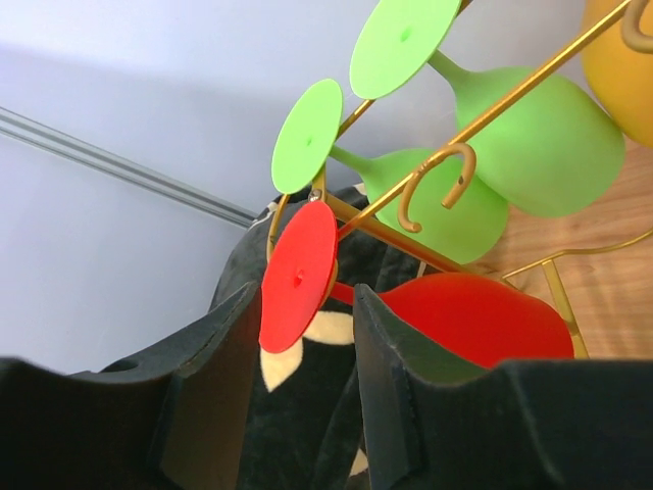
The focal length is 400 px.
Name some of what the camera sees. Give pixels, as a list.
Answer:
- red wine glass (481,316)

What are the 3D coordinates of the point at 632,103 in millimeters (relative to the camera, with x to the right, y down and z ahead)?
(165, -74, 209)

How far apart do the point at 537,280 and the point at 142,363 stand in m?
0.463

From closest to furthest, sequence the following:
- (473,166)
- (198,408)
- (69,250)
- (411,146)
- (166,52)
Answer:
1. (198,408)
2. (473,166)
3. (166,52)
4. (411,146)
5. (69,250)

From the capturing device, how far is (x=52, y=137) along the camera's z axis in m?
0.664

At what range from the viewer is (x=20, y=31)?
46.0cm

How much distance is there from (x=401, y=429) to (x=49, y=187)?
0.784 meters

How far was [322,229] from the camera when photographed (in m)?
0.179

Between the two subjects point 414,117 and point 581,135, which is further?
point 414,117

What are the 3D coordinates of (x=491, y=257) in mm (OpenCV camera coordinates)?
(215, 20, 506)

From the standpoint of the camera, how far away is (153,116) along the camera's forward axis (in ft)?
1.883

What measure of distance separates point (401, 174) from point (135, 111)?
1.525ft

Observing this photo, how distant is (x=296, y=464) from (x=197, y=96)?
45.8 cm

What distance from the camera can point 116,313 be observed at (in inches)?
27.73

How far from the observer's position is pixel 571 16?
1.077 ft

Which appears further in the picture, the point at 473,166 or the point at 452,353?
the point at 473,166

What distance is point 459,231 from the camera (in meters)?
0.292

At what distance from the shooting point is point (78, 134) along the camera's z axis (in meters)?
0.666
